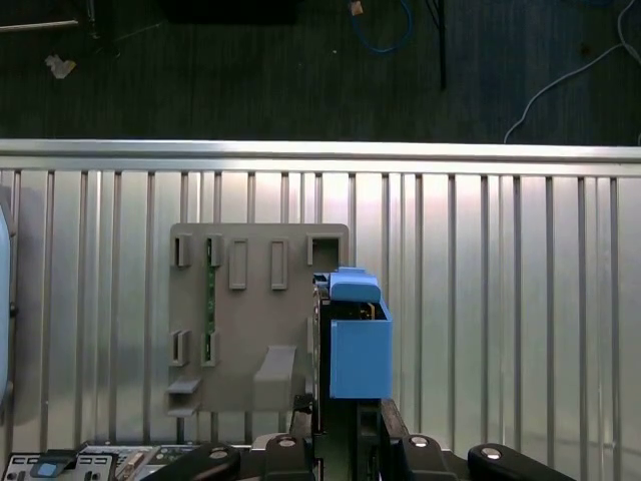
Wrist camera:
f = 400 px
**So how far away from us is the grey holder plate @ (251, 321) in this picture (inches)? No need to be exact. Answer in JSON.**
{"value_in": 18}

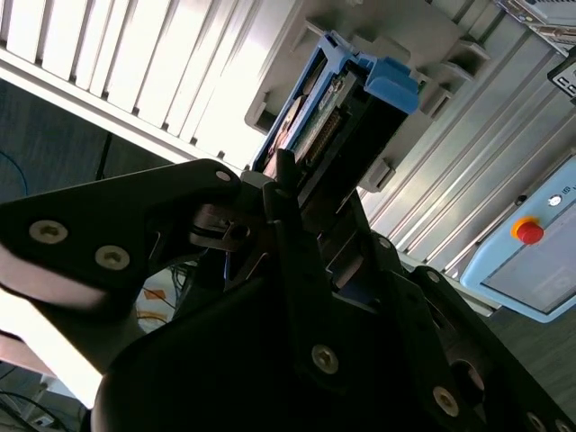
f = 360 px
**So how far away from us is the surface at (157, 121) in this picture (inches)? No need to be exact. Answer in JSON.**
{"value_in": 18}

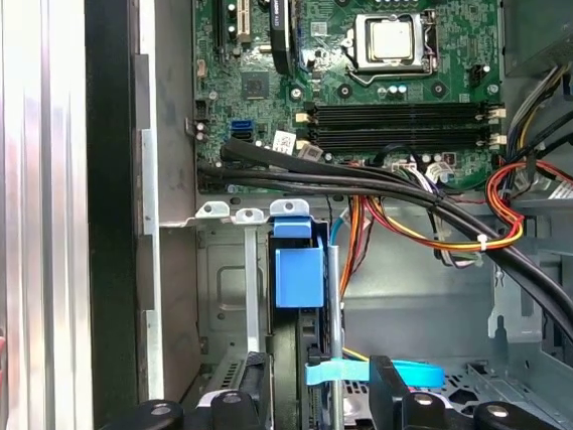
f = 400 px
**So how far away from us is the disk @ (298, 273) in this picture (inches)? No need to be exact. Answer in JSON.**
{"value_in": 7}

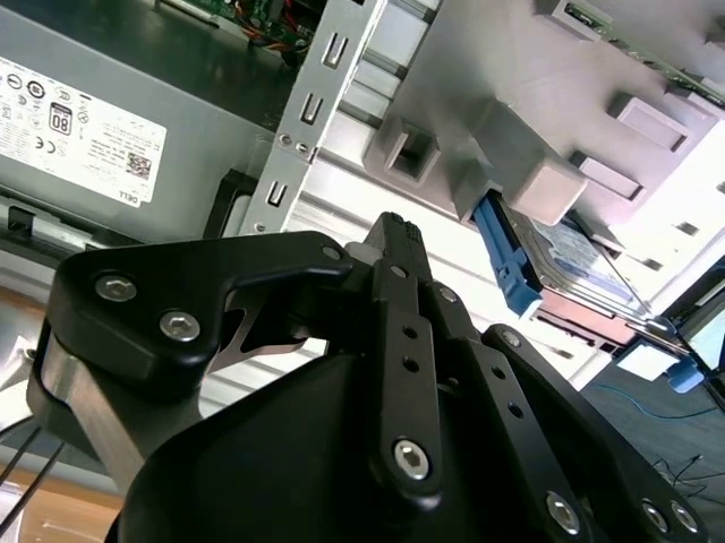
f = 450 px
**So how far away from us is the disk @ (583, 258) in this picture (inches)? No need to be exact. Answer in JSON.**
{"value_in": 11}

